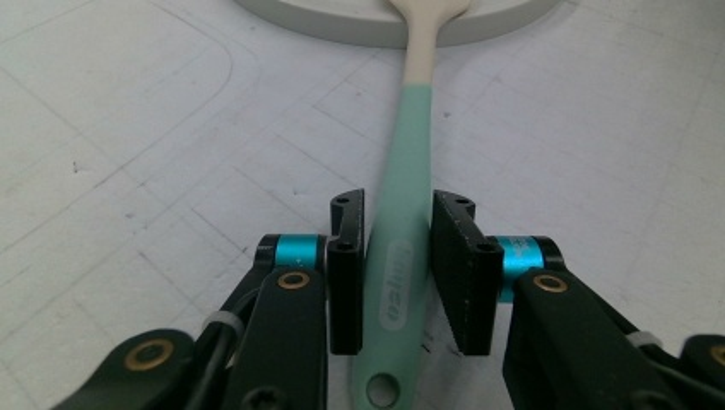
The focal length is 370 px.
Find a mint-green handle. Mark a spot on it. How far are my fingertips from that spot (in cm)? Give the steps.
Where the fingertips would meet: pixel (394, 229), depth ≈ 11.4 cm
Mint-green handle: pixel (395, 262), depth ≈ 9.0 cm
Forward = object depth - fingertip depth = 9.0 - 11.4 = -2.4 cm
Right of the fingertips ≈ -0.2 cm
Down from the fingertips ≈ 0.6 cm
Total distance = √(forward² + right² + down²) = √((-2.4)² + (-0.2)² + 0.6²) = 2.5 cm
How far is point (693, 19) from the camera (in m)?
0.180
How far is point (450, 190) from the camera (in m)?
0.125
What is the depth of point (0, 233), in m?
0.114
